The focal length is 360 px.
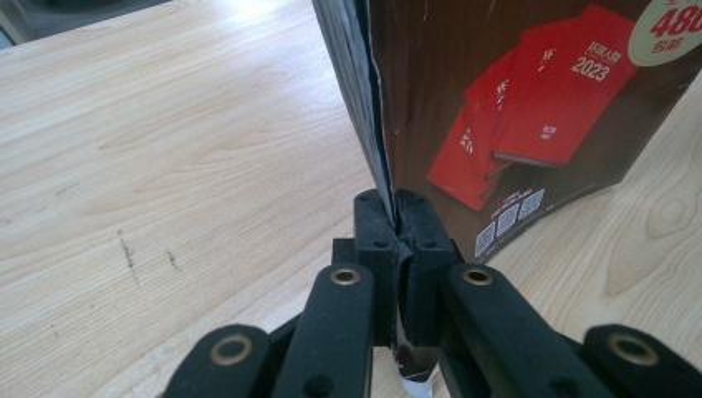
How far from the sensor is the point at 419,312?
3.04 inches

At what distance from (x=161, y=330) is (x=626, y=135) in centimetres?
27.9

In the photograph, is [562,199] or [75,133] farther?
[75,133]

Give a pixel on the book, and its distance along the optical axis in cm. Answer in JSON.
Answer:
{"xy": [499, 108], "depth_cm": 13.0}

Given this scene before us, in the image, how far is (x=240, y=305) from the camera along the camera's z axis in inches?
7.75

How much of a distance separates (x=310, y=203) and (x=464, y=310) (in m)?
0.181

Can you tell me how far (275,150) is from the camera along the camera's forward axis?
0.865ft

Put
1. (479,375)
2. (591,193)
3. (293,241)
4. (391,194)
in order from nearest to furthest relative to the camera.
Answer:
(479,375)
(391,194)
(293,241)
(591,193)

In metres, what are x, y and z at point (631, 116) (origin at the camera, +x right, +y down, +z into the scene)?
(0.152, -0.045, 0.193)

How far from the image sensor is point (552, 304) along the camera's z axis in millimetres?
202

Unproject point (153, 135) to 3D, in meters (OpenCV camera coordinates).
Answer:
(-0.150, -0.048, 0.270)

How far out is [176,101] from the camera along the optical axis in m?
0.291

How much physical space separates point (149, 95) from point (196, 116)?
52 millimetres

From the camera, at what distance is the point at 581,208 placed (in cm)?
23.9

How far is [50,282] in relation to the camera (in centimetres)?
20.1

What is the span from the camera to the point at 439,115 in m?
0.105

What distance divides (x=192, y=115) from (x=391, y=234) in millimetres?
251

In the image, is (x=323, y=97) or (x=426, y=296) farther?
(x=323, y=97)
